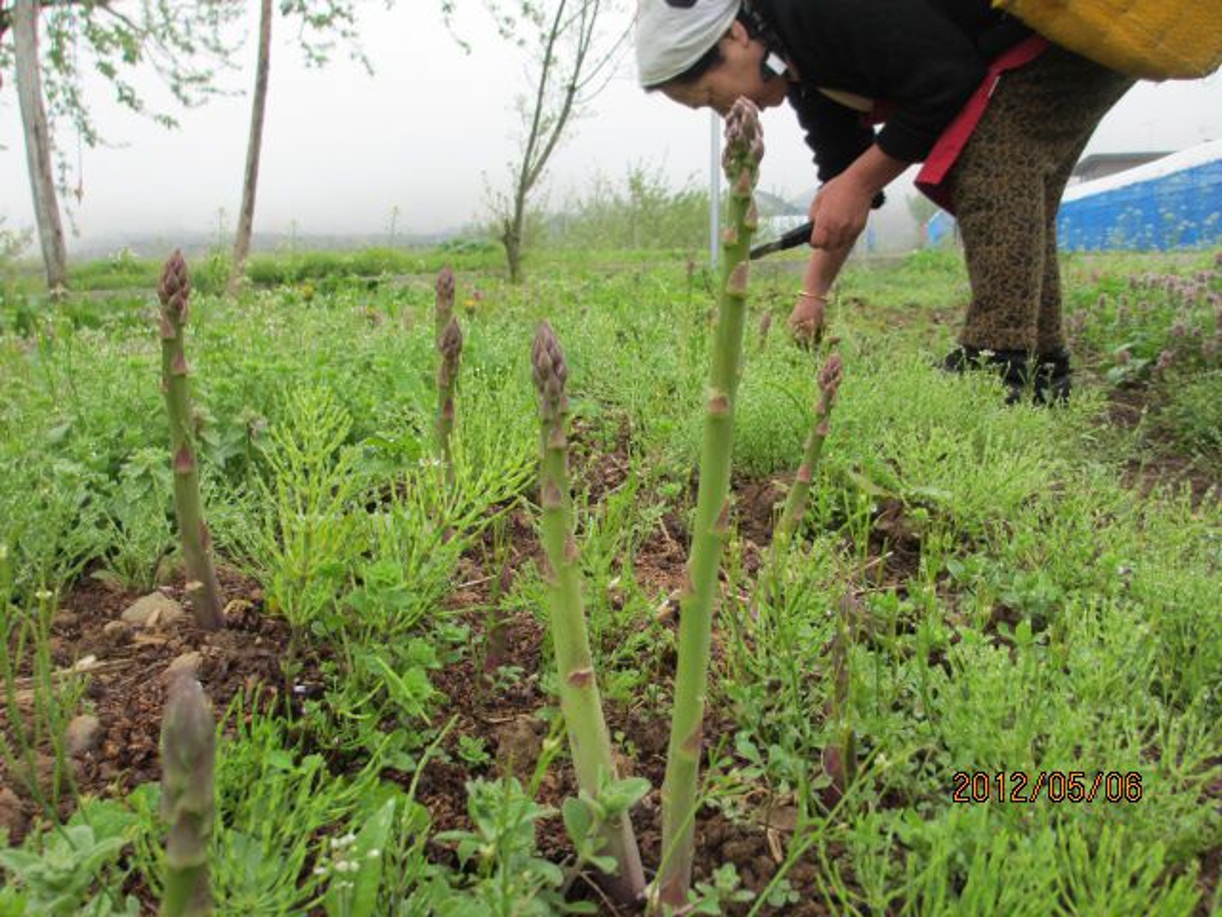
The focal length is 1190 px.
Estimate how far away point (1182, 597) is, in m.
0.520
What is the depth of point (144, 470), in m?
0.598
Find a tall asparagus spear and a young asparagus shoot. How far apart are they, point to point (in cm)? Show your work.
Tall asparagus spear: at (711, 512), depth ~ 38.2 cm
Young asparagus shoot: at (571, 619), depth ~ 40.1 cm
Difference across the image ~ 5.9 cm
Depth difference = 40.1 - 38.2 = 1.9 cm
Straight-line distance = sqrt(difference across the image**2 + depth difference**2) = sqrt(5.9**2 + 1.9**2) = 6.2 cm
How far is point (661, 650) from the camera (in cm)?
52.1
